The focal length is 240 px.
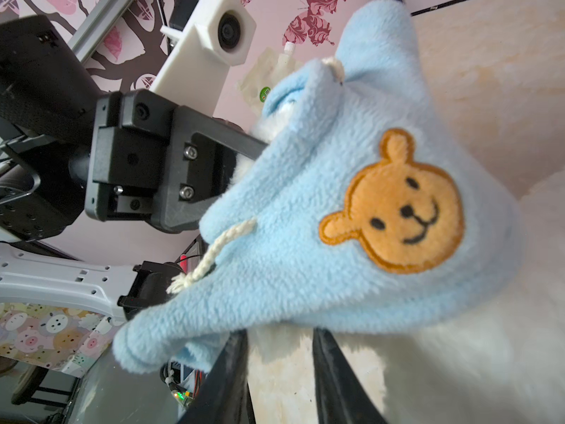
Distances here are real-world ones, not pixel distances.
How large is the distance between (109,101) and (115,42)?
0.511 meters

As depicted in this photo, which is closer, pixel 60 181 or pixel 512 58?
pixel 60 181

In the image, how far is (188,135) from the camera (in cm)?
12.8

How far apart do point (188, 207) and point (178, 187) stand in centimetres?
1.2

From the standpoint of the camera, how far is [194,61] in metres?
0.147

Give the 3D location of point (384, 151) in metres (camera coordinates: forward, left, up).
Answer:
(0.070, -0.030, 0.017)

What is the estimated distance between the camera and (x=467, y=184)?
0.222 ft

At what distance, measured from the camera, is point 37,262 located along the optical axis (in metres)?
0.327

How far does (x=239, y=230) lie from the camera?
8.3 centimetres

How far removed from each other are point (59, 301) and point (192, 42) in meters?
0.373

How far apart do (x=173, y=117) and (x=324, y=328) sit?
0.407 ft

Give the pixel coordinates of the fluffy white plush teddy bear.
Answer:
(499, 349)

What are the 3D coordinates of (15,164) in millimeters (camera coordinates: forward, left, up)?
(193, 224, 37)

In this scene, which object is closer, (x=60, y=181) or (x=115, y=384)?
(x=60, y=181)

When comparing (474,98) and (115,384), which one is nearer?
(474,98)

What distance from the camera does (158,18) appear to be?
0.472 metres

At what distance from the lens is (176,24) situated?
14.6 cm

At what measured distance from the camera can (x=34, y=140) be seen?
0.157m
